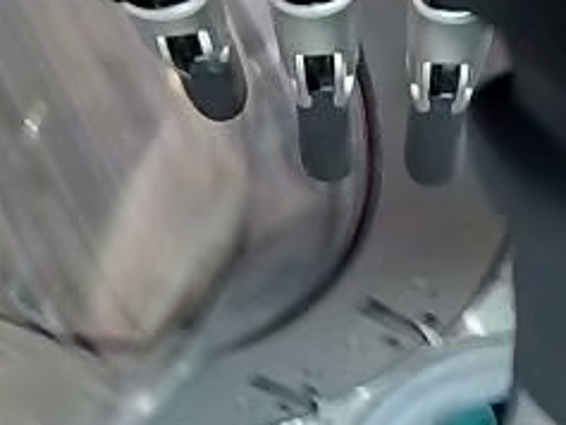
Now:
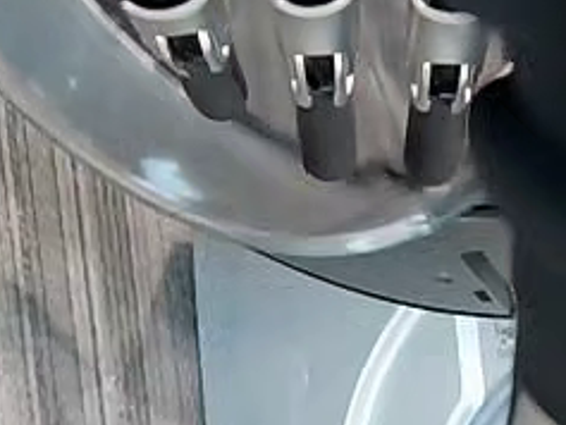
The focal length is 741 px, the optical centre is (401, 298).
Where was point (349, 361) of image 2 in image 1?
out of view
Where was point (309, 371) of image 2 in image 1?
out of view
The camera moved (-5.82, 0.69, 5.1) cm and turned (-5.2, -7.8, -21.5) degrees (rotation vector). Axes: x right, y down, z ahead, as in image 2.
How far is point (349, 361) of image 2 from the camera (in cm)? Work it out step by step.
Match in image 1: out of view, so can't triangulate
Estimated depth ≈ 47.9 cm
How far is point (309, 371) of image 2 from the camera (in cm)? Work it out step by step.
Match in image 1: out of view, so can't triangulate
Estimated depth ≈ 50.8 cm
